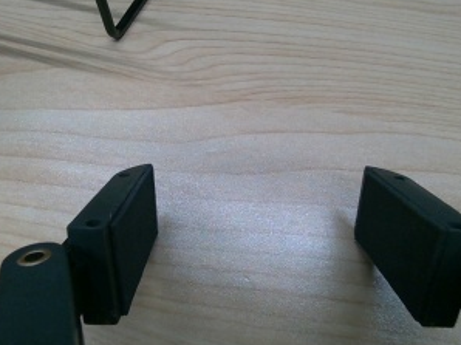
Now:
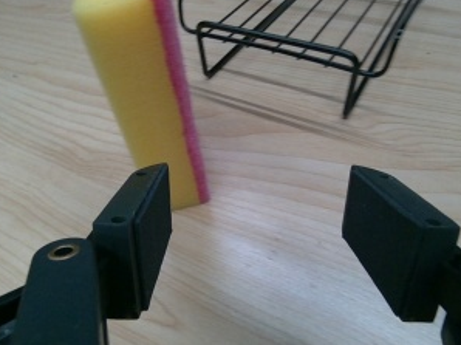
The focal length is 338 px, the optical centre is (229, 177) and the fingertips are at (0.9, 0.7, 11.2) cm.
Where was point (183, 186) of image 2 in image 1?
out of view
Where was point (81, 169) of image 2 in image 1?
out of view
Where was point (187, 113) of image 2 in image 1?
out of view
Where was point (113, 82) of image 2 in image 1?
out of view
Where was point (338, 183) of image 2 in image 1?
[88, 142]
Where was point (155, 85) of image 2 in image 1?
out of view
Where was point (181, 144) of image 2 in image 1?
out of view
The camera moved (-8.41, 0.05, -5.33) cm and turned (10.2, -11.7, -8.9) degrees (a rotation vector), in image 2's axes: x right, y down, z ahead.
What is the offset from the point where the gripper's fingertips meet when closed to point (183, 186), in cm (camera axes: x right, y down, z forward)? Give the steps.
Same point in image 1: out of view, so can't triangulate
Depth ≈ 16.7 cm
Right of the camera = (x - centre x) · depth / focal length = (183 - 229) · 16.7 / 338 = -2.3 cm
Down from the camera = (y - centre y) · depth / focal length = (186 - 177) · 16.7 / 338 = 0.4 cm
From the fingertips = (right, down, depth) - fingertips = (-2.3, 0.4, 16.7) - (0.9, 0.7, 11.2) = (-3.2, -0.3, 5.5) cm
Would closing now pinch that exact spot? no
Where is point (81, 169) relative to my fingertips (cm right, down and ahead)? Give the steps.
Same point in image 1: out of view, so can't triangulate
Depth ≈ 20.7 cm
Right of the camera = (x - centre x) · depth / focal length = (81 - 229) · 20.7 / 338 = -9.1 cm
Down from the camera = (y - centre y) · depth / focal length = (169 - 177) · 20.7 / 338 = -0.5 cm
From the fingertips = (right, down, depth) - fingertips = (-9.1, -0.5, 20.7) - (0.9, 0.7, 11.2) = (-10.0, -1.2, 9.5) cm
Would closing now pinch that exact spot? no
